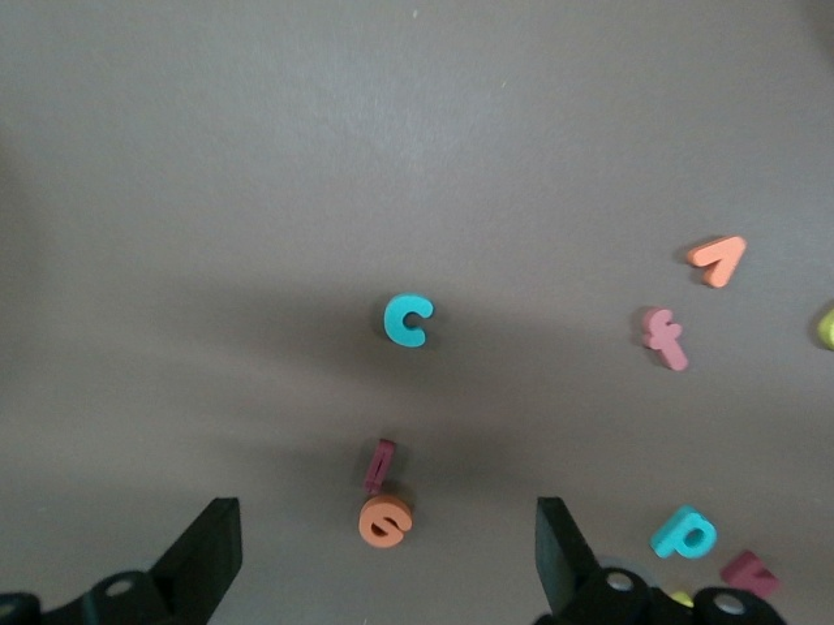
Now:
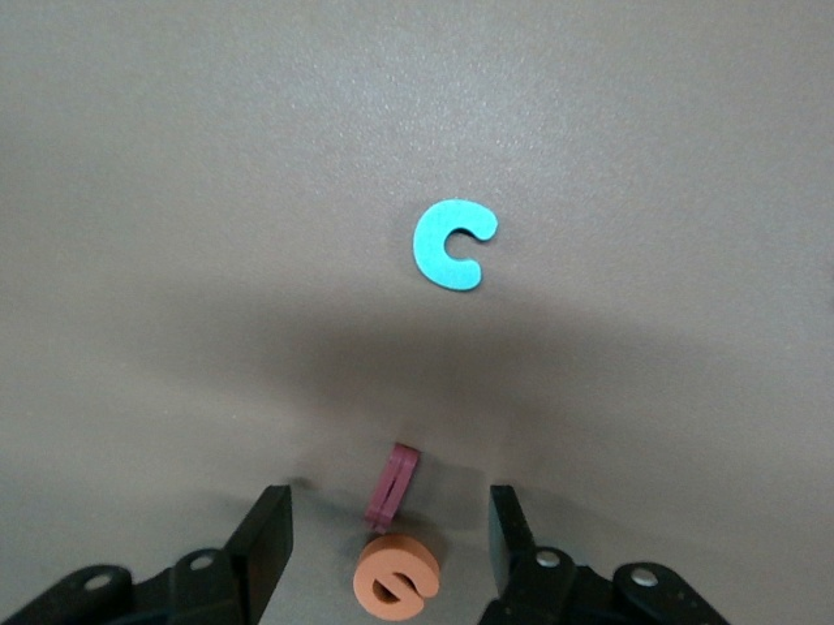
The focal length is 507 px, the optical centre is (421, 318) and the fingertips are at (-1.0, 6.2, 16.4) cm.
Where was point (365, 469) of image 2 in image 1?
[354, 438]
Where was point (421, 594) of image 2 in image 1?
[401, 529]
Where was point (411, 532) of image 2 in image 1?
[393, 492]
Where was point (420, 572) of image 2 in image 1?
[400, 516]
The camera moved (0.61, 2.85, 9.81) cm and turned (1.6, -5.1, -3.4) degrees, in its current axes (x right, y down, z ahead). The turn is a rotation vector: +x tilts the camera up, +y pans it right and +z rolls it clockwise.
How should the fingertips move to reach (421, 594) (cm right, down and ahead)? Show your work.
In image 1: (401, 529)
Lens distortion: small
Corrected for the turn = (401, 529) rotated by (-1.6, 5.1, 3.4) degrees = (433, 545)
Disparity in y = 545 - 594 = -49 px
Pixels from centre = 545 - 318 = 227 px
Depth = (focal length * move down - pixels from centre * move ahead) / disparity = (507 * 2.85 - 227 * 9.81) / (-49) = (1444.95 - 2226.87) / (-49) = -781.92 / (-49) = 16.0 cm
Right of the camera = (x - centre x) * depth / focal length = (421 - 421) * 16.0 / 507 = 0.0 cm
Down from the camera = (y - centre y) * depth / focal length = (594 - 318) * 16.0 / 507 = 8.7 cm
From the fingertips = (right, down, depth) - fingertips = (0.0, 8.7, 16.0) - (-1.0, 6.2, 16.4) = (1.0, 2.5, -0.4) cm
Between the fingers? no
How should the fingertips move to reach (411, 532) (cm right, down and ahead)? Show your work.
In image 1: (393, 492)
Lens distortion: small
Corrected for the turn = (393, 492) rotated by (-1.6, 5.1, 3.4) degrees = (427, 507)
Disparity in y = 507 - 532 = -25 px
Pixels from centre = 507 - 318 = 189 px
Depth = (focal length * move down - pixels from centre * move ahead) / disparity = (507 * 2.85 - 189 * 9.81) / (-25) = (1444.95 - 1854.09) / (-25) = -409.14 / (-25) = 16.4 cm
Right of the camera = (x - centre x) * depth / focal length = (411 - 421) * 16.4 / 507 = -0.3 cm
Down from the camera = (y - centre y) * depth / focal length = (532 - 318) * 16.4 / 507 = 6.9 cm
From the fingertips = (right, down, depth) - fingertips = (-0.3, 6.9, 16.4) - (-1.0, 6.2, 16.4) = (0.7, 0.7, 0.0) cm
Between the fingers? yes
